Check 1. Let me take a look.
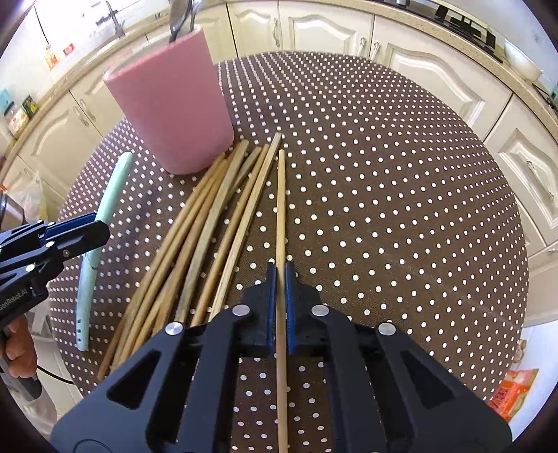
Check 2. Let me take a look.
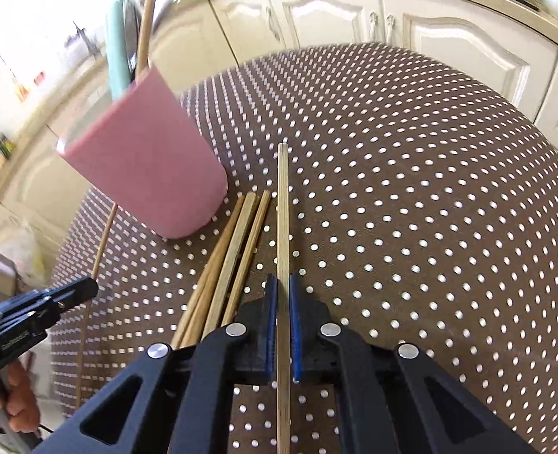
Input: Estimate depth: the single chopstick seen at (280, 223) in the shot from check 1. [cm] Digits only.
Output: 14.1
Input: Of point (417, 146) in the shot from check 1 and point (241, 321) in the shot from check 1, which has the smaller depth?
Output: point (241, 321) in the shot from check 1
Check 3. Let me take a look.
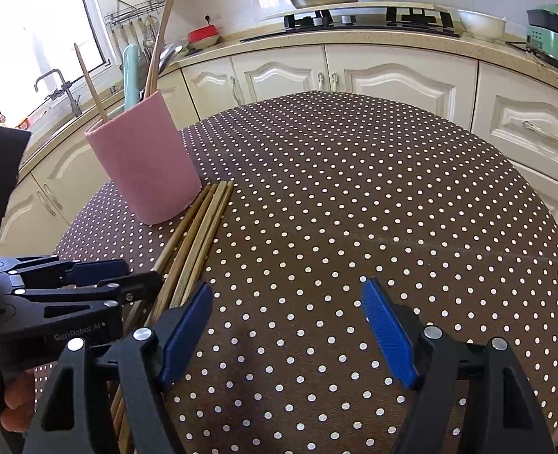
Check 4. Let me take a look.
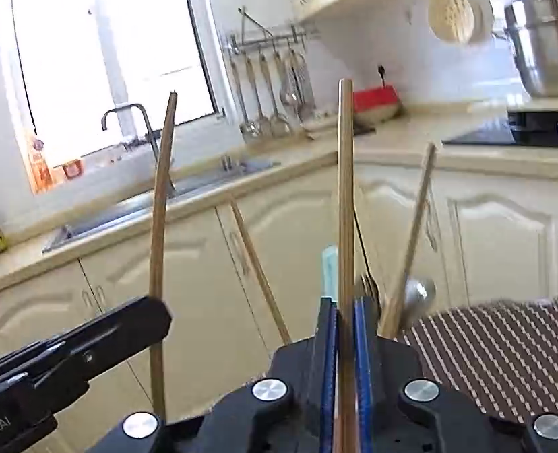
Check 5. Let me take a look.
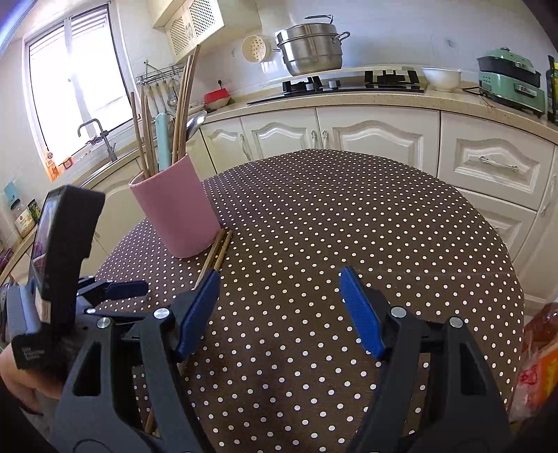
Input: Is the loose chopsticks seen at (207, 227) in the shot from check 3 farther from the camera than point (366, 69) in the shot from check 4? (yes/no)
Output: No.
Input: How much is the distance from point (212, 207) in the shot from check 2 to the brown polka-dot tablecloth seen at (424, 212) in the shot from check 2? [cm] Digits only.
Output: 14.2
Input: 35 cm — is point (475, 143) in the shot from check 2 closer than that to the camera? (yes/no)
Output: Yes.
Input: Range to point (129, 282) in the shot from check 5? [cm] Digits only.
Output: 17.4
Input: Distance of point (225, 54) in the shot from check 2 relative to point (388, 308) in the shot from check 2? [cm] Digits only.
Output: 123.2
